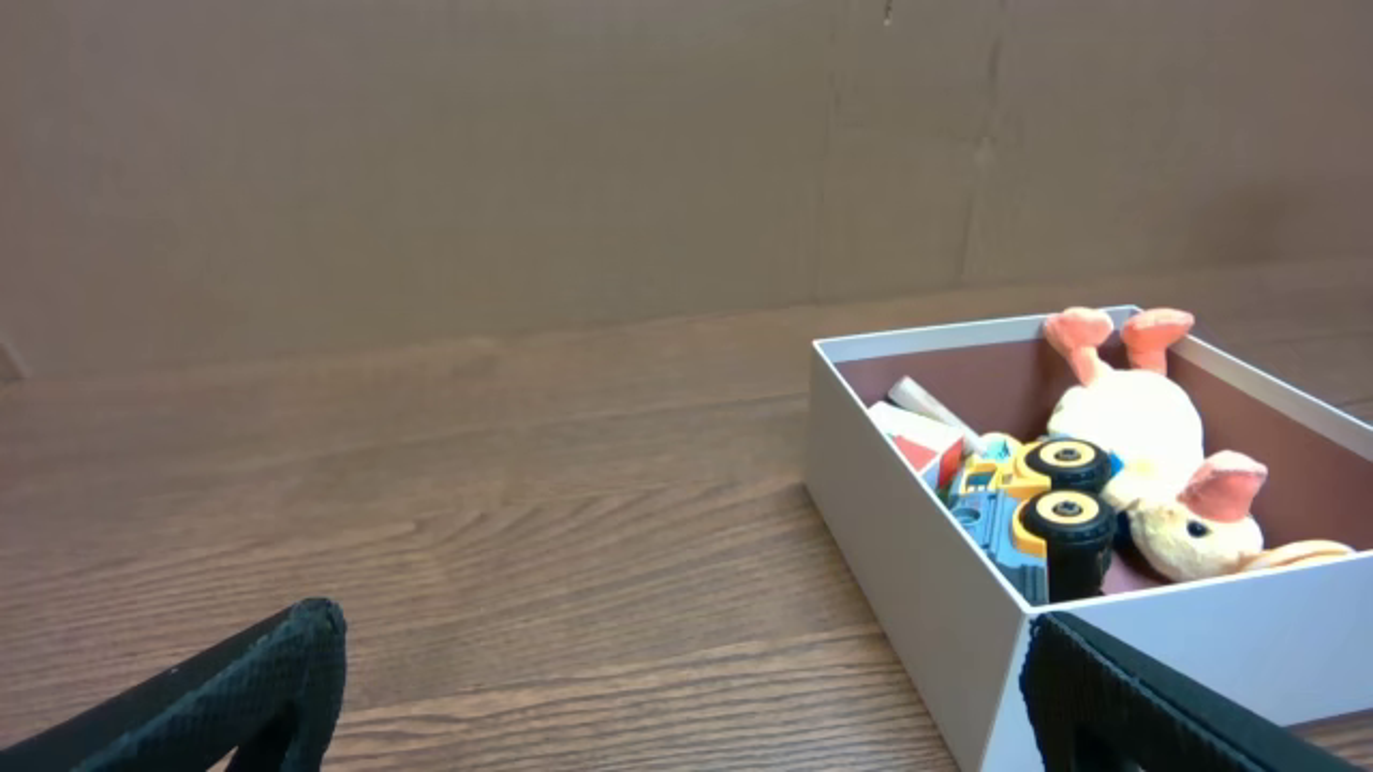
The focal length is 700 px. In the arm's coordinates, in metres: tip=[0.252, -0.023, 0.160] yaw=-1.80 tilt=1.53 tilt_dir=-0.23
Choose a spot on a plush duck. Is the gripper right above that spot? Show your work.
Plush duck: at (1185, 494)
Where the gripper would land: below the picture
Gap right in the picture ≈ 0.221 m
Gap up in the picture ≈ 0.181 m
Picture right, in the arm's axes = (cos(yaw), sin(yaw)) = (cos(-1.80), sin(-1.80)) = (-0.227, -0.974)
Picture up, in the arm's axes = (-sin(yaw), cos(yaw)) = (0.974, -0.227)
Move = gap right × picture right + gap up × picture up = 0.221 × (-0.227, -0.974) + 0.181 × (0.974, -0.227) = (0.126, -0.256) m
Target = tip + move = (0.252, -0.023) + (0.126, -0.256) = (0.378, -0.279) m
Length of the move = √(0.126² + (-0.256)²) = 0.285 m
Lined up (within 0.02 m)? 0.285 ≥ 0.02, so no
